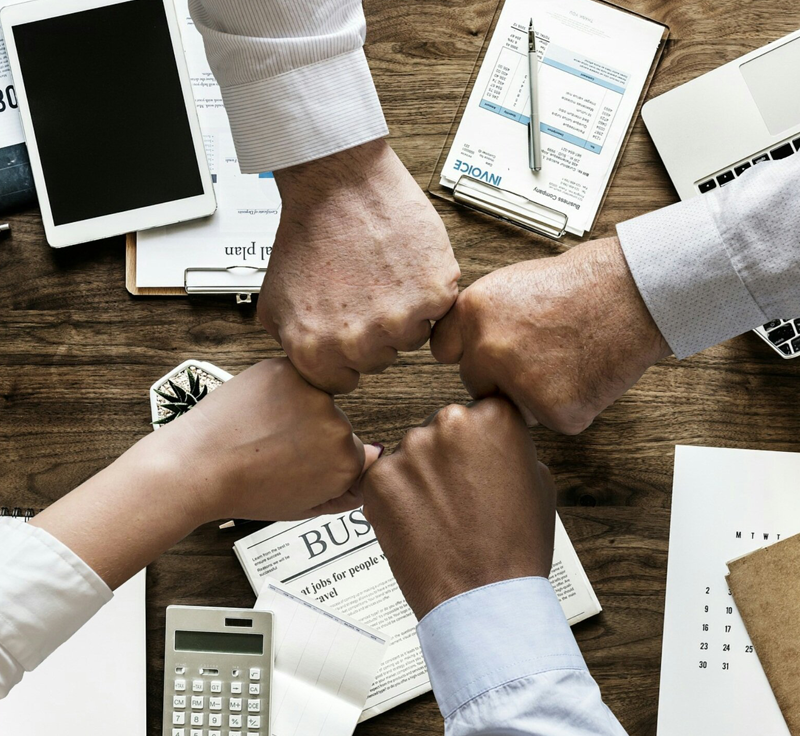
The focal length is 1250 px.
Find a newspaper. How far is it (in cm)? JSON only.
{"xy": [374, 590], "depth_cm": 111.5}
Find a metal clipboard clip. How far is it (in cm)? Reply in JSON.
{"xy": [510, 207], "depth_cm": 112.4}
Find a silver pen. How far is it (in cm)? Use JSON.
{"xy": [534, 104], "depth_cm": 112.4}
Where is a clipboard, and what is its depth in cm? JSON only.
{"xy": [198, 279], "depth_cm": 112.1}
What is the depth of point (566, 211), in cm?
112.3
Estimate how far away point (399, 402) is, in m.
1.123
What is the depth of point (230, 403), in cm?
102.0
